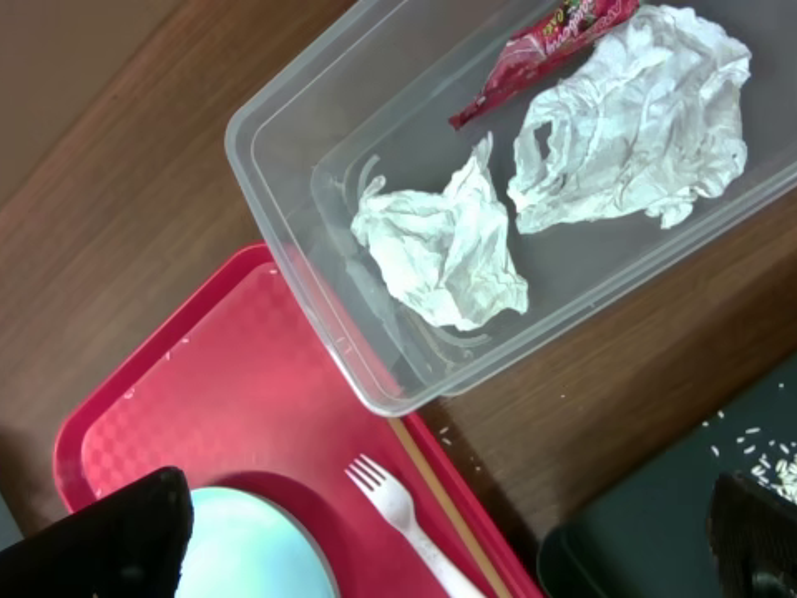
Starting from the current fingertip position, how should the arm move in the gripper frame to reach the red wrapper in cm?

4.2 to the right, 7.1 up and 28.0 forward

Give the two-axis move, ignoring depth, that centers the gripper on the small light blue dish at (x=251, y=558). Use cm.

14.7 to the left and 26.8 down

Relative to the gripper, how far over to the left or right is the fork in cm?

4.7 to the left

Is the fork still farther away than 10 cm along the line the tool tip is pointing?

yes

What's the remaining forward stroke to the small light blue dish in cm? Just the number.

20.6

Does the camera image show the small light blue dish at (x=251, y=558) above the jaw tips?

no

